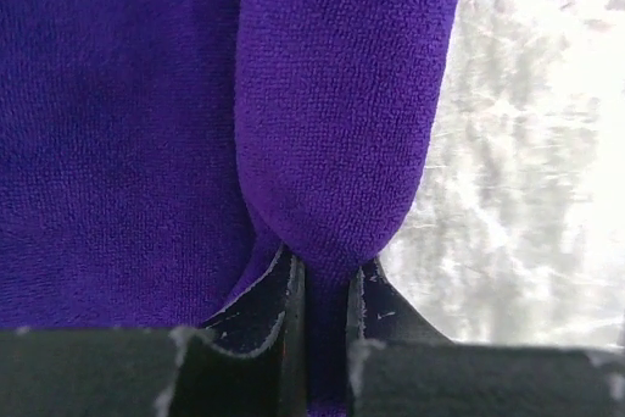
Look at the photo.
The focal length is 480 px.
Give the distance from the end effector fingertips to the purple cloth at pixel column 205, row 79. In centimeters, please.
6.3 centimetres.
